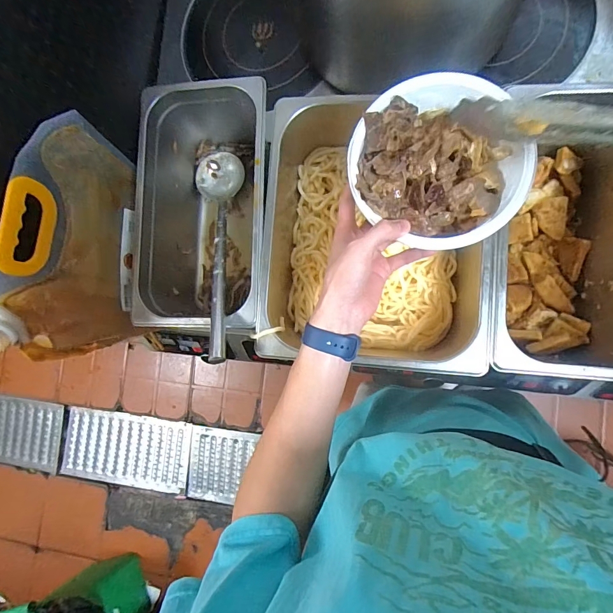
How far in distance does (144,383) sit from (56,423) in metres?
0.473

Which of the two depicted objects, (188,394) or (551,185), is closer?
(551,185)

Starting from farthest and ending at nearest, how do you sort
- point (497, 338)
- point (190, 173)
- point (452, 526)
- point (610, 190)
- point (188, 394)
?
point (188, 394) → point (190, 173) → point (610, 190) → point (497, 338) → point (452, 526)

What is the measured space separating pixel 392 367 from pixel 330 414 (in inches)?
3.65

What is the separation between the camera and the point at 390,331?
1.661 feet

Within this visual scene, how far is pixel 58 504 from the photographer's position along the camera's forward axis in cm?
160.5

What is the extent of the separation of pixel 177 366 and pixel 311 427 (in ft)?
4.257

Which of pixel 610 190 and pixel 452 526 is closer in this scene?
pixel 452 526

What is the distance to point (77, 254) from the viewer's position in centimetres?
46.9

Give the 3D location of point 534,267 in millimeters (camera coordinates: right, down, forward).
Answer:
(319, -54, 522)

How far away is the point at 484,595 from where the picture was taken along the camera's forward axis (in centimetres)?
20.5

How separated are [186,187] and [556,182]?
21.45 inches

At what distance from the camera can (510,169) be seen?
374 mm

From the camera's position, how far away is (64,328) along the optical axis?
465 mm

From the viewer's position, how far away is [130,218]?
21.62 inches

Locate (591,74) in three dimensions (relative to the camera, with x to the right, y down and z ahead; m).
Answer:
(0.418, -0.339, 0.548)

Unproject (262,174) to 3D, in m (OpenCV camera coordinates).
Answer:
(-0.056, -0.165, 0.470)

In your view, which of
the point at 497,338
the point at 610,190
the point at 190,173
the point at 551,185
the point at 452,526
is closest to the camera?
the point at 452,526

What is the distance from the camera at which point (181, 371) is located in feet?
5.074

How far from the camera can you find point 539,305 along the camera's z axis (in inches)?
19.68

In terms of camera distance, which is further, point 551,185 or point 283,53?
point 283,53

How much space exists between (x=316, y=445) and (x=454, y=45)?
558 mm

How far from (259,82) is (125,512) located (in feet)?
5.531
